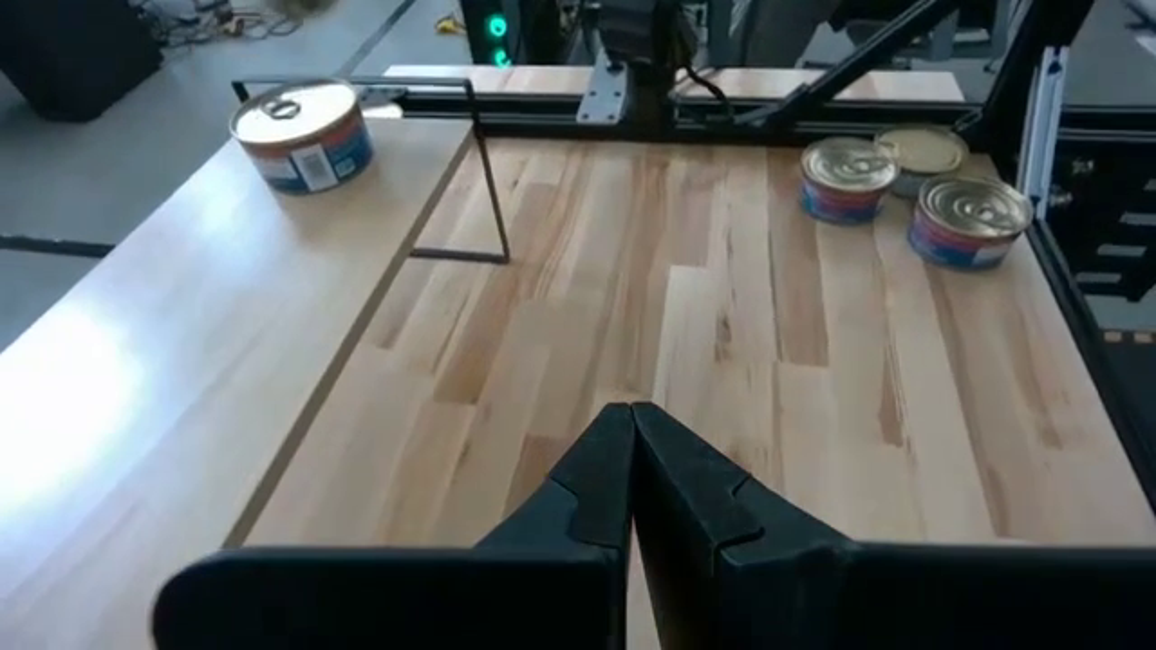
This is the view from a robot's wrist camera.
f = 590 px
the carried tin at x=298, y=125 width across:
76 mm
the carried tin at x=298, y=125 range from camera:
385 mm
